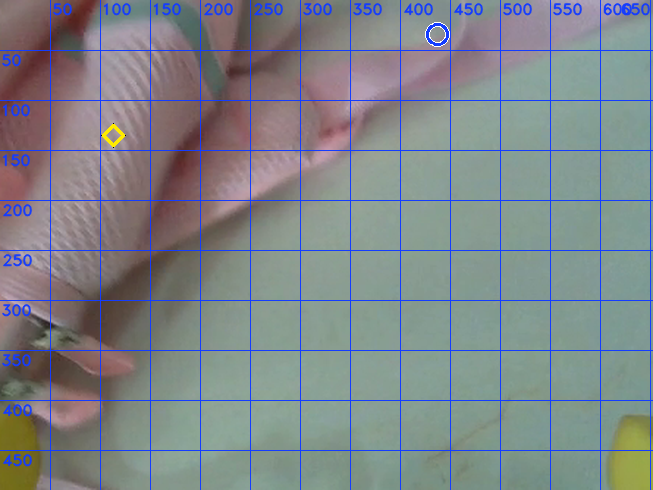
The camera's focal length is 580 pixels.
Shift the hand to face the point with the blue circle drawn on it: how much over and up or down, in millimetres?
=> Right 43 mm and up 43 mm.
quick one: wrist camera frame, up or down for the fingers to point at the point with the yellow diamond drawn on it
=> Up.
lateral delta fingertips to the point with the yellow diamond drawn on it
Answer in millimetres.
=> Left 57 mm.
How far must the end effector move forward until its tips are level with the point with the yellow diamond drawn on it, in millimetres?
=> Roughly 82 mm.
